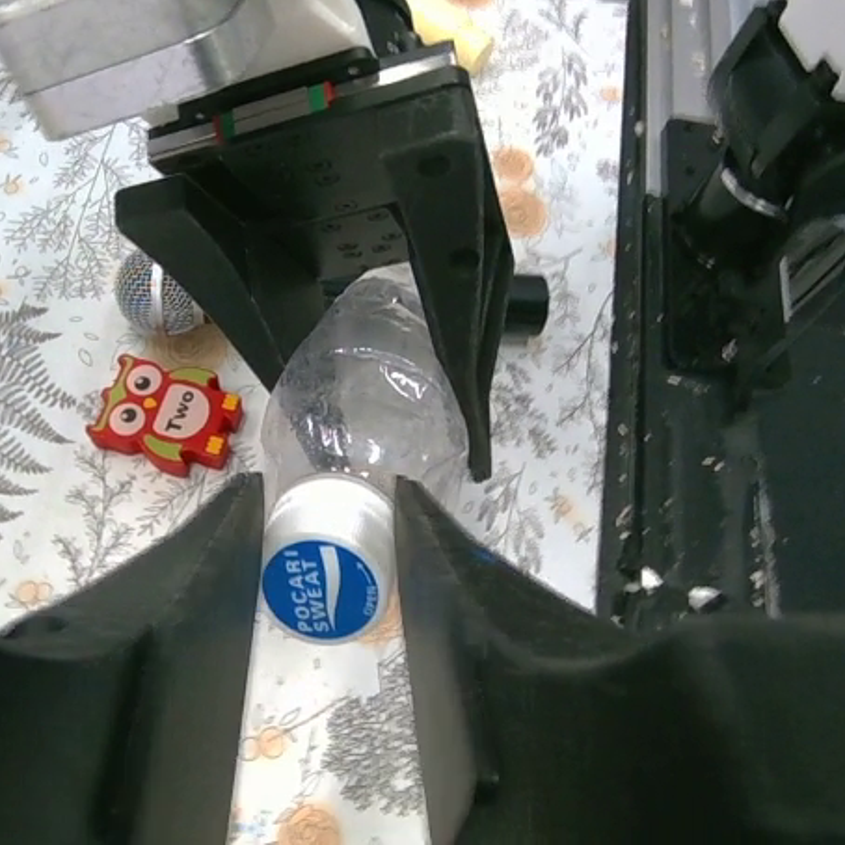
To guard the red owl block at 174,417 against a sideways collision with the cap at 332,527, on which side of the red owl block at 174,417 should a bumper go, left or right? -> Right
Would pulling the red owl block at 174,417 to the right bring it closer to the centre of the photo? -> Yes
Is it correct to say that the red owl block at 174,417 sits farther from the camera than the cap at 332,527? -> Yes
